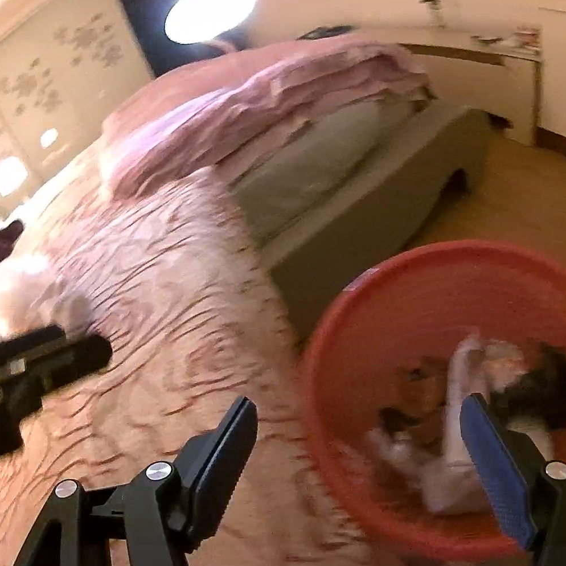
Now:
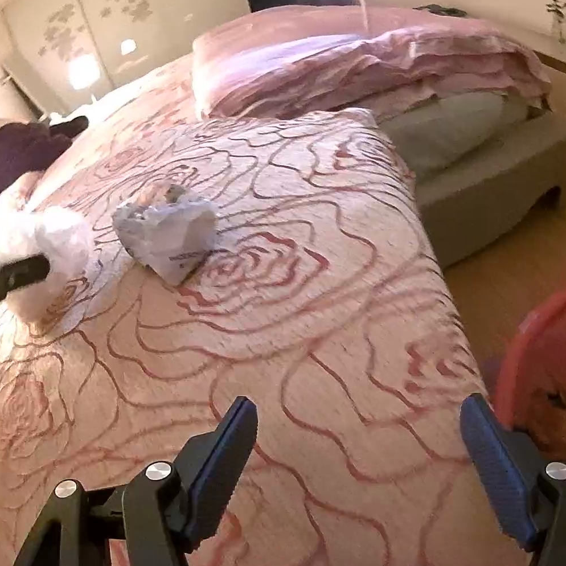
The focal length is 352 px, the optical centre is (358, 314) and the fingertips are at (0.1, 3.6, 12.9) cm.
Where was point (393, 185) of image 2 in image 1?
[206, 232]
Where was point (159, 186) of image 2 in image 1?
[55, 282]
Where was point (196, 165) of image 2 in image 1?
[85, 256]
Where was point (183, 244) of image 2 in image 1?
[70, 322]
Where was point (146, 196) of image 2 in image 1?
[48, 291]
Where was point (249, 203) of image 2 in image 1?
[112, 280]
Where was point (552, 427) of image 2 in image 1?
[414, 401]
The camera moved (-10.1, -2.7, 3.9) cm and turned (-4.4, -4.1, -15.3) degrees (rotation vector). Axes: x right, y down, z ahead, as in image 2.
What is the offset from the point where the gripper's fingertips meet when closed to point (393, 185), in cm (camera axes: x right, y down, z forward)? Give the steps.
In image 1: (206, 232)
Lens distortion: too large to triangulate
Depth by eye ≈ 21.1 cm
Right of the camera ≈ 2.2 cm
Down from the camera ≈ -8.2 cm
From the fingertips = (right, down, depth) − fingertips = (2.2, -8.2, 21.1) − (0.1, 3.6, 12.9) = (2.1, -11.8, 8.2) cm
Between the fingers? no
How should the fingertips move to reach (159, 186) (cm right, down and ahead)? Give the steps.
In image 1: (55, 282)
Lens distortion: too large to triangulate
Depth by eye ≈ 19.9 cm
Right of the camera ≈ -13.5 cm
Down from the camera ≈ -8.7 cm
From the fingertips = (right, down, depth) − fingertips = (-13.5, -8.7, 19.9) − (0.1, 3.6, 12.9) = (-13.6, -12.3, 7.0) cm
Between the fingers? no
